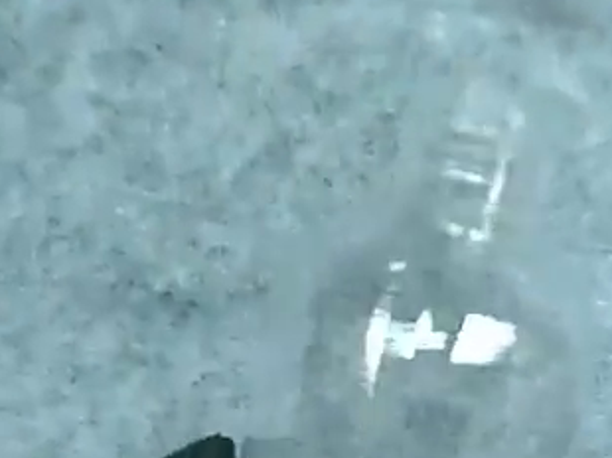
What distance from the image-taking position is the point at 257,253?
0.419 ft

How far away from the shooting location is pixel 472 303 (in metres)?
0.129

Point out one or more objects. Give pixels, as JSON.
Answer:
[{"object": "clear bottle", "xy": [455, 277]}]

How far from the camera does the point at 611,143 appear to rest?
121mm

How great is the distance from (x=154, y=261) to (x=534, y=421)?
6.2 cm

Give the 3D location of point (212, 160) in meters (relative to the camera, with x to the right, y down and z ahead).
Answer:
(-0.013, -0.009, 0.124)

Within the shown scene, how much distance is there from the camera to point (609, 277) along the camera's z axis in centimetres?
12.7

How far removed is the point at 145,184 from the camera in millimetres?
125

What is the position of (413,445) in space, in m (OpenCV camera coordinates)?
(0.017, 0.034, 0.136)

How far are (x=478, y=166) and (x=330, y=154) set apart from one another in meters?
0.020

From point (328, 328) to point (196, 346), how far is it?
20mm

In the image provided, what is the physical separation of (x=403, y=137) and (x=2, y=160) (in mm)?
55

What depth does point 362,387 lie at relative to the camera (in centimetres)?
13.3

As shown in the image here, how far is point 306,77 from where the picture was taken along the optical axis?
0.120m

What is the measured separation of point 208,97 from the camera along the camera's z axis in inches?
4.77
